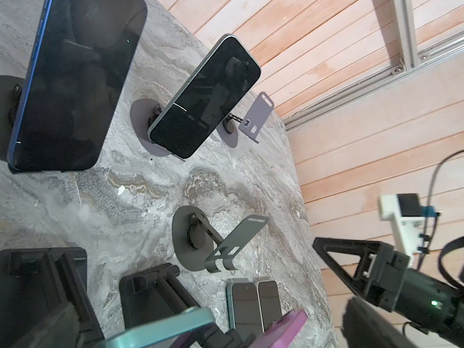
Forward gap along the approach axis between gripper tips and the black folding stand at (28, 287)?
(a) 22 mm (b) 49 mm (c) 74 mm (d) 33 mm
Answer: c
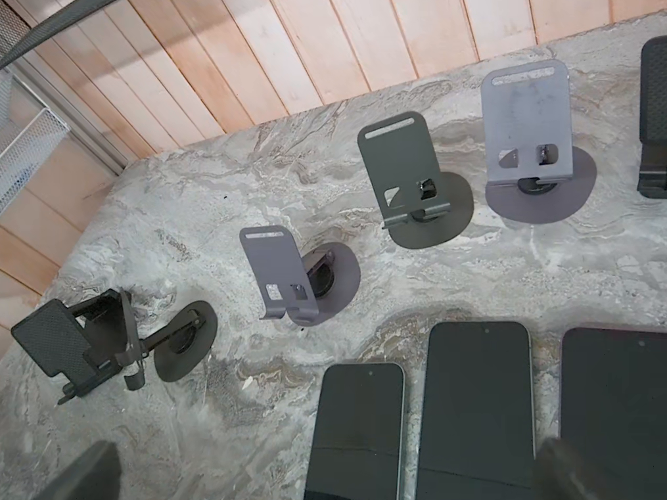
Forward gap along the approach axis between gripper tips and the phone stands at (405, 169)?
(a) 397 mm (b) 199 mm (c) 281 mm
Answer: c
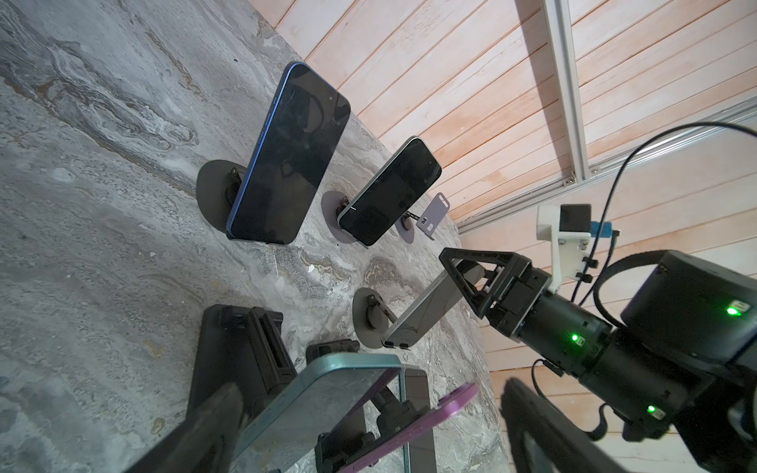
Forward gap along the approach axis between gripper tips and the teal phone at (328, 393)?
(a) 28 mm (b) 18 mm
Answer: a
